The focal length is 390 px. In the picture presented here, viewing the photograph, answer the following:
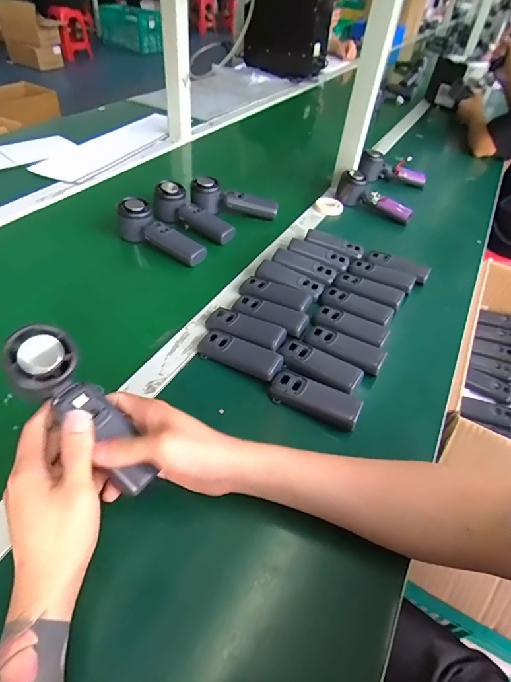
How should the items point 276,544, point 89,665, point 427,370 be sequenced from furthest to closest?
point 427,370, point 276,544, point 89,665

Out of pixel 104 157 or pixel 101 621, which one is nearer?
pixel 101 621

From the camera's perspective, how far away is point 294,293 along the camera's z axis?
22.68 inches

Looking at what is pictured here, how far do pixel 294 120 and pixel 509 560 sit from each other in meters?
1.714

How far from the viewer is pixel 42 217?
35.17 inches

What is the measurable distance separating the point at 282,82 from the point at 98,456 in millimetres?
1530

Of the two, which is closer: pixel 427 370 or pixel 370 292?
pixel 427 370

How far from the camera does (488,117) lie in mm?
1580

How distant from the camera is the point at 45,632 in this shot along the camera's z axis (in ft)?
0.827

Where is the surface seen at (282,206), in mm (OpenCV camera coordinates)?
(74, -361, 1059)

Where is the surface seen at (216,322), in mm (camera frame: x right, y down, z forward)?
(-51, -25, 525)

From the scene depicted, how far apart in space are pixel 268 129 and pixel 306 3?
424mm

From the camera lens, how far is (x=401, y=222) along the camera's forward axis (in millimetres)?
792

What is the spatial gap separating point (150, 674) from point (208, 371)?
0.938 feet

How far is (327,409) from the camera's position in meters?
0.438

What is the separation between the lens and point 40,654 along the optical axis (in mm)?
244

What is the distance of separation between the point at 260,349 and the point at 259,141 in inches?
55.91

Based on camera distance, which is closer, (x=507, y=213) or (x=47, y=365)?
(x=47, y=365)

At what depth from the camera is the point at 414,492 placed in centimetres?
32.9

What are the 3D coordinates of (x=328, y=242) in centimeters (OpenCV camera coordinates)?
(12.5, -16.8, 67.7)

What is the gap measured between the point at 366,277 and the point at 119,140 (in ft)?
2.394

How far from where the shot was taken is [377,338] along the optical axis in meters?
0.525

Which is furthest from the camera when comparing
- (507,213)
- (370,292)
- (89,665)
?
(507,213)
